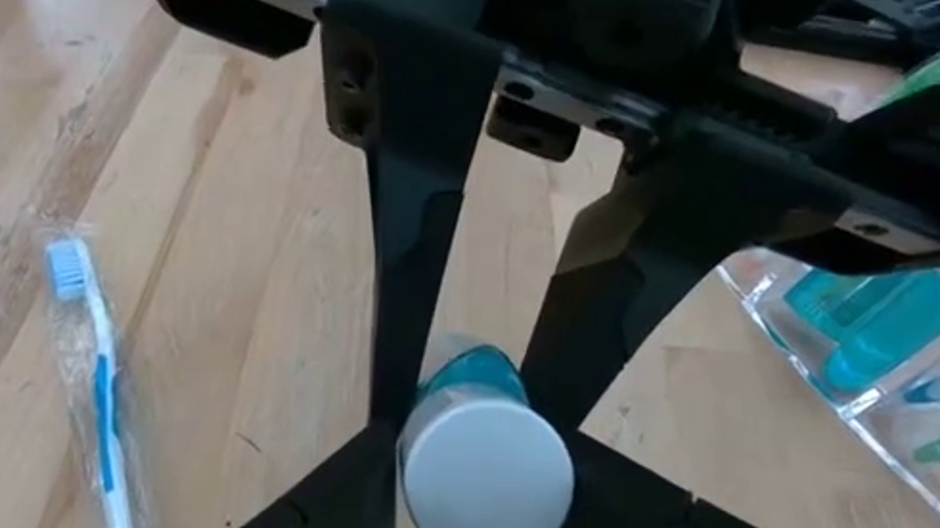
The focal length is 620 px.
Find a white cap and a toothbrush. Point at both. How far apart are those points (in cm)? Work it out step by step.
White cap: pixel (485, 452), depth ≈ 8.5 cm
Toothbrush: pixel (71, 268), depth ≈ 26.4 cm
Gap across the image ≈ 16.1 cm
Depth gap = 26.4 - 8.5 = 17.9 cm
Distance = sqrt(gap across the image^2 + depth gap^2) = sqrt(16.1^2 + 17.9^2) = 24.1 cm
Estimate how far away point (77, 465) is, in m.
0.22
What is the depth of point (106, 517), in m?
0.21
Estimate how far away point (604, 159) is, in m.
0.37
